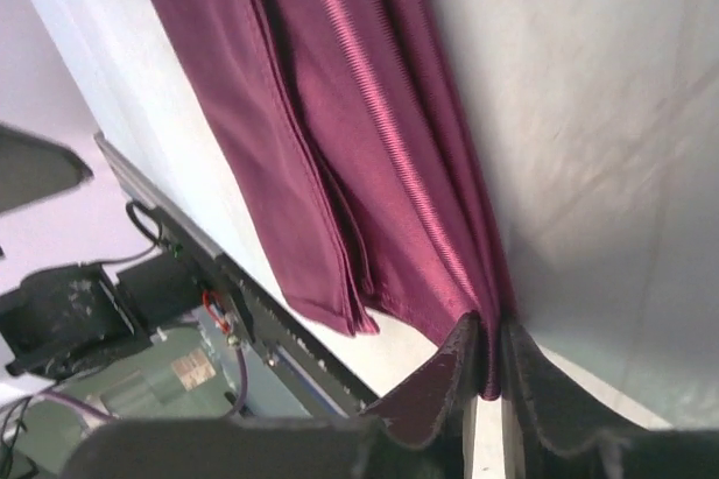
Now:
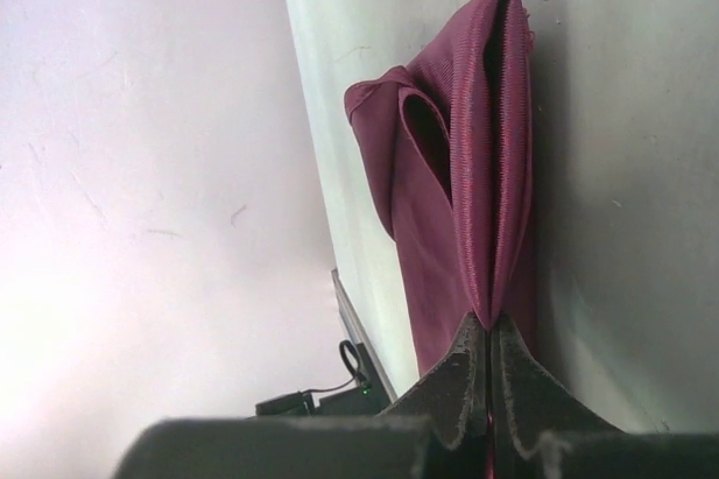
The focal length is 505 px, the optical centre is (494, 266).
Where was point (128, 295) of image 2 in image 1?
out of view
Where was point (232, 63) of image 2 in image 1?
out of view
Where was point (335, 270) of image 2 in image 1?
[99, 133]
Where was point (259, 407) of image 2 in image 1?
[31, 294]
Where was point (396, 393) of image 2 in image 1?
[214, 238]
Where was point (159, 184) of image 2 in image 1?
out of view
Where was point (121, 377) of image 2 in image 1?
out of view
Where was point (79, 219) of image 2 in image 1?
out of view
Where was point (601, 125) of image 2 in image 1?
out of view
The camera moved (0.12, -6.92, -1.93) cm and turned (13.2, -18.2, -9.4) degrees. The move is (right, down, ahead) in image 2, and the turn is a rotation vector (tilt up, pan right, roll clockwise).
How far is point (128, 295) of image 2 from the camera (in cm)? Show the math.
Same point in image 1: out of view, so can't triangulate
Depth ≈ 69.2 cm
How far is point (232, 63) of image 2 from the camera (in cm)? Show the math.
Same point in image 1: out of view, so can't triangulate
Depth ≈ 64.9 cm
